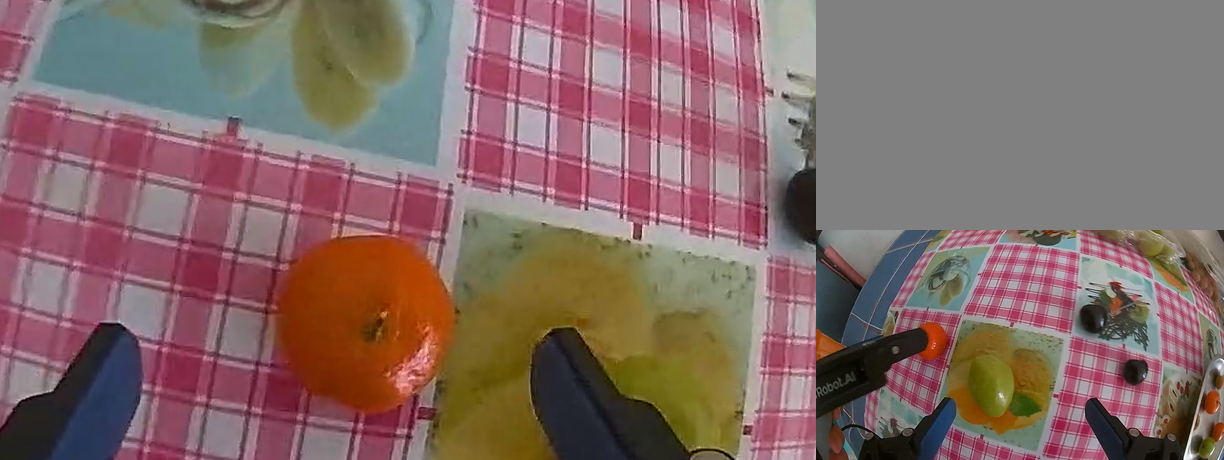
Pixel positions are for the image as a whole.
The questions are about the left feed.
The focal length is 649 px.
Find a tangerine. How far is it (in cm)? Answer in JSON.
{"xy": [364, 322], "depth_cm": 13.1}
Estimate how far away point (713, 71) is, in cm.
20.3
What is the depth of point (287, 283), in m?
0.141
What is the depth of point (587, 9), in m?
0.200
